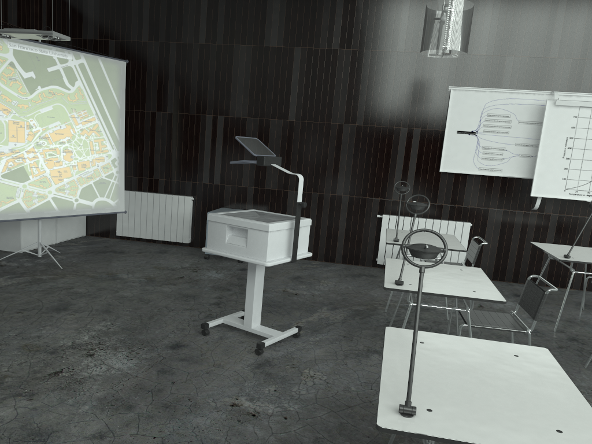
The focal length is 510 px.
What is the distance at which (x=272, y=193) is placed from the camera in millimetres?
6585

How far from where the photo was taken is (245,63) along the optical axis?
644 cm

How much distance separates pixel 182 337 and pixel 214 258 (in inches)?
103

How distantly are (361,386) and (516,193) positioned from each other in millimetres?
3834

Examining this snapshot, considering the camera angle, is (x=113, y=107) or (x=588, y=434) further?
(x=113, y=107)

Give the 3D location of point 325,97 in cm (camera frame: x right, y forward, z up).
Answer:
(37, 631, 153)

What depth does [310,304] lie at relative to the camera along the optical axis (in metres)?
4.78

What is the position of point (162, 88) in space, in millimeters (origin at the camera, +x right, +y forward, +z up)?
(-1742, 6675, 1735)

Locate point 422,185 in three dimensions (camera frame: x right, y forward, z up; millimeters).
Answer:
(1541, 6227, 439)

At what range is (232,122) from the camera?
656cm

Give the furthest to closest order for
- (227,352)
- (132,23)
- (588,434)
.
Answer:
(132,23) → (227,352) → (588,434)

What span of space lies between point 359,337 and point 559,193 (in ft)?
10.6

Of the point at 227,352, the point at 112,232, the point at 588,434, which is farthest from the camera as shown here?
the point at 112,232

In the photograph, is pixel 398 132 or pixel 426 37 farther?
pixel 398 132

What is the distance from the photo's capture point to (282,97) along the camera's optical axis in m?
6.40

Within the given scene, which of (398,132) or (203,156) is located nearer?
(398,132)

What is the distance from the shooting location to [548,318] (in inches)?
193

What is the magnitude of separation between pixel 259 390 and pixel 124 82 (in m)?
4.38

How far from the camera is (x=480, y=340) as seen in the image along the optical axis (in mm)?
2271

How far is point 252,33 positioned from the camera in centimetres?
639

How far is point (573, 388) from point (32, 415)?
2.50 metres

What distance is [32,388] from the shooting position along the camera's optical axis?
9.44 ft

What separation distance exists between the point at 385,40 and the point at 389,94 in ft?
2.10
